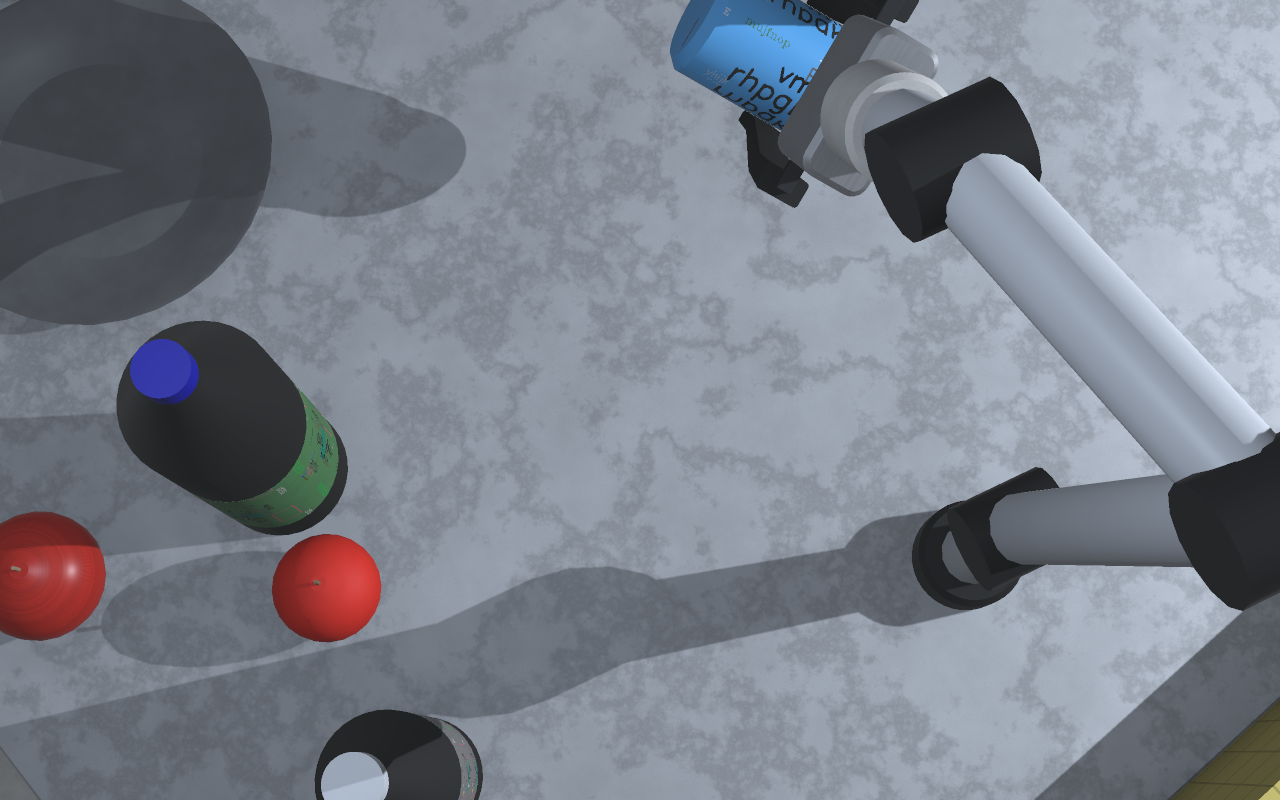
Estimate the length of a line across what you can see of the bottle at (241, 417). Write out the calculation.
Real size ≈ 8.8 cm
Opposite edges: (194, 495), (275, 363)
Size in pixels = √((275 − 194)² + (495 − 363)²) = 155 px
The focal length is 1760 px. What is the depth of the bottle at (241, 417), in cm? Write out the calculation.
Distance = focal length × real size ÷ size in pixels = 1760 × 8.8 ÷ 155 = 99.9 cm
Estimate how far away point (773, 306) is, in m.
1.196
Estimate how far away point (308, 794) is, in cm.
113.0
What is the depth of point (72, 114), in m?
1.216
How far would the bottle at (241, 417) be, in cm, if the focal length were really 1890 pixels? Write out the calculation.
Distance = focal length × real size ÷ size in pixels = 1890 × 8.8 ÷ 155 = 107.3 cm
